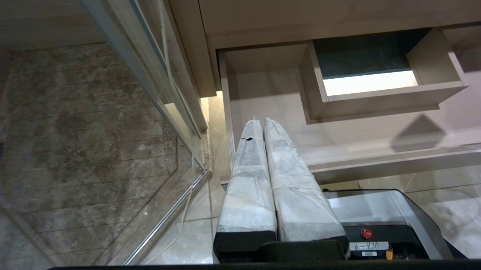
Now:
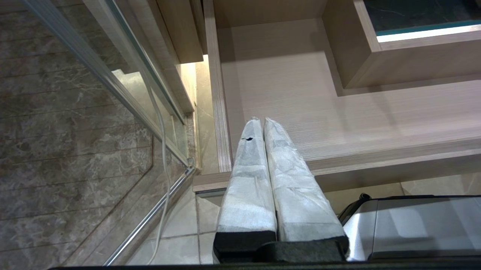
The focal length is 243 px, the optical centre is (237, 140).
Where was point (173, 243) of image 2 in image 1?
[193, 224]
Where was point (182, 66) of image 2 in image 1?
[201, 99]
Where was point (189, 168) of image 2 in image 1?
[205, 170]
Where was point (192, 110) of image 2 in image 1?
[206, 127]
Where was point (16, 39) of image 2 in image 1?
[69, 69]
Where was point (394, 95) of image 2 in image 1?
[345, 124]
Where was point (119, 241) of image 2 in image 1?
[155, 222]
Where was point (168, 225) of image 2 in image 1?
[189, 212]
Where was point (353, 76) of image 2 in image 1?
[316, 113]
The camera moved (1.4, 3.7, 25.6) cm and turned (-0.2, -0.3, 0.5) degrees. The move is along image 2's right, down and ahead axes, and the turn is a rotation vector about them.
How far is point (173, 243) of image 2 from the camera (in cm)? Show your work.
In image 1: (193, 224)
Lens distortion: small
With the camera's turn undone = (193, 224) rotated by (0.2, 0.3, -0.5) degrees = (195, 223)
Shift in x = 195 - 173 = 22 px
Pixels from centre = 195 - 237 = -42 px
Depth = (focal length × move right - pixels from centre × move ahead) / shift = (243 × 1.4 - (-42) × 25.6) / 22 = (340.2 - (-1075.2)) / 22 = 1415.4 / 22 = 64.3 cm
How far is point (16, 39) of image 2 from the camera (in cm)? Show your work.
In image 1: (69, 69)
Lens distortion: small
With the camera's turn undone = (69, 69) rotated by (0.2, 0.3, -0.5) degrees = (70, 70)
Shift in x = 70 - 16 = 54 px
Pixels from centre = 70 - 237 = -167 px
Depth = (focal length × move right - pixels from centre × move ahead) / shift = (243 × 1.4 - (-167) × 25.6) / 54 = (340.2 - (-4275.2)) / 54 = 4615.4 / 54 = 85.5 cm
